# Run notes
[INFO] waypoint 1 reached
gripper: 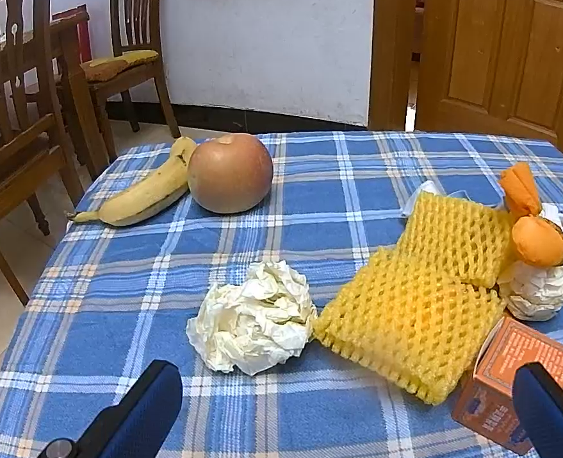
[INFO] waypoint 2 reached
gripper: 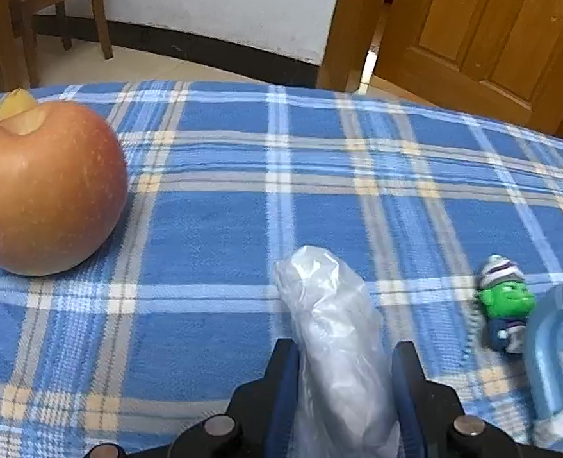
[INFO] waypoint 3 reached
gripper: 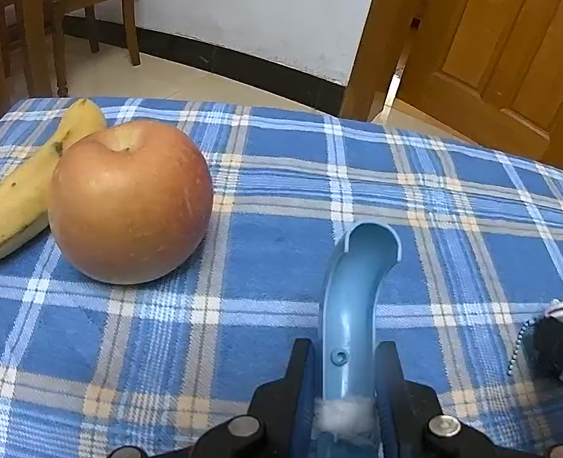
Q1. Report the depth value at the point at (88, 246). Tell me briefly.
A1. Estimated at 14cm.

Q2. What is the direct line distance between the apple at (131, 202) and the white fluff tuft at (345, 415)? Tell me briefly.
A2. approx 10cm

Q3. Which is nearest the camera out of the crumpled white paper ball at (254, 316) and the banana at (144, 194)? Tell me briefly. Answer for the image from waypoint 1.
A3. Closer: the crumpled white paper ball

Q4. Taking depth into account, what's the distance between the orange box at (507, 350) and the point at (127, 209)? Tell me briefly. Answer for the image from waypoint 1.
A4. Roughly 30cm in a straight line.

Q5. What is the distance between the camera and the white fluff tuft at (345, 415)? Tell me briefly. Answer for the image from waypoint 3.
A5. Around 9cm.

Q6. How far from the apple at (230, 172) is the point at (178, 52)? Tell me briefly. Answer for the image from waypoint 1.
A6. Close to 169cm.

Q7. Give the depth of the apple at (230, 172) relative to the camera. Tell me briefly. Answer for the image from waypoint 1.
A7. 30cm from the camera.

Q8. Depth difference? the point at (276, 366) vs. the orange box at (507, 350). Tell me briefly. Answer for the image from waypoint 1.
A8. Estimated 6cm.

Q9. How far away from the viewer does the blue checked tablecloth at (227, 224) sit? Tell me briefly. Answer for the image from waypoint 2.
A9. Approximately 18cm.

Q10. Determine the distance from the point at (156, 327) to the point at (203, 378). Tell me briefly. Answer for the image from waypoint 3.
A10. Just about 3cm.

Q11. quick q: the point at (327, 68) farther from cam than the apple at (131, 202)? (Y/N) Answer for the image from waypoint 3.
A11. Y

